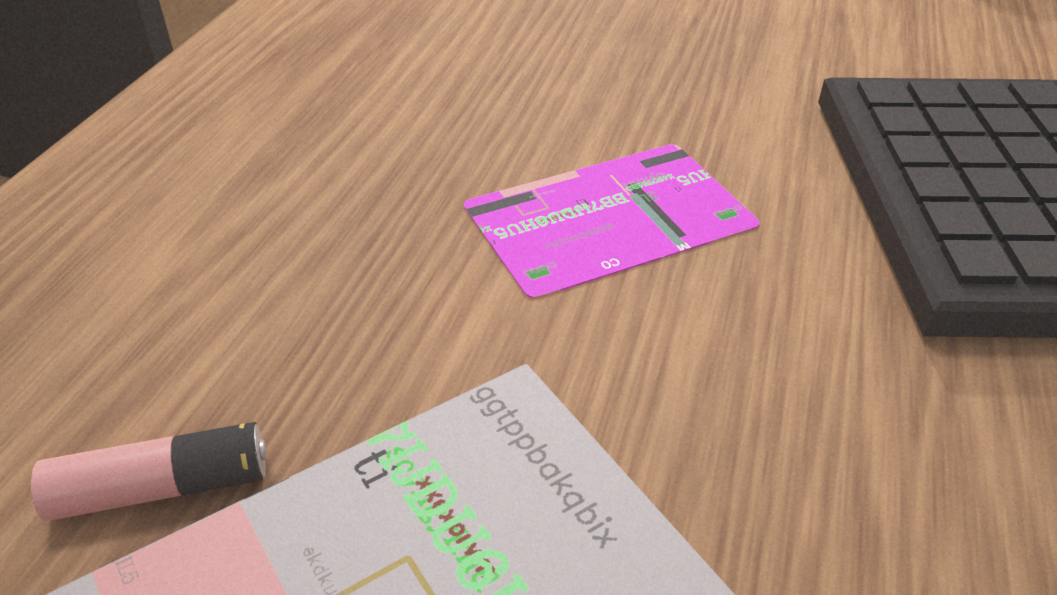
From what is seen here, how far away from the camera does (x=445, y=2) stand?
0.421 meters

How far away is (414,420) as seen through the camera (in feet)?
0.650

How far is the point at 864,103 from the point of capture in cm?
32.9

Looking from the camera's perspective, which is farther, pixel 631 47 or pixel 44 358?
pixel 631 47

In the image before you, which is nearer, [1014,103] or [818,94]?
[1014,103]

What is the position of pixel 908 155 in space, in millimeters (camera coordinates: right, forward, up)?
(127, 299, 48)

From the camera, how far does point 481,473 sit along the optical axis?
0.617ft

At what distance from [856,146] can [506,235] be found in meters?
0.127

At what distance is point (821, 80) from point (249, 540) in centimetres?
29.5

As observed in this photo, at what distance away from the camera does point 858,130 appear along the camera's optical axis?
0.316 metres

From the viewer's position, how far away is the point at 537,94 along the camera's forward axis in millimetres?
359

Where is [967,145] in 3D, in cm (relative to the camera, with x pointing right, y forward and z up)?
(14.9, 30.3, 5.2)

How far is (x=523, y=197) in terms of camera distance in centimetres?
30.7

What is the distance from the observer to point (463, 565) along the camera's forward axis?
172 mm

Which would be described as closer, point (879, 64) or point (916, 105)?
point (916, 105)

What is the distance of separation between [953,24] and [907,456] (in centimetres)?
26.3

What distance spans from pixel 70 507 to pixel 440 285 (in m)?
0.117
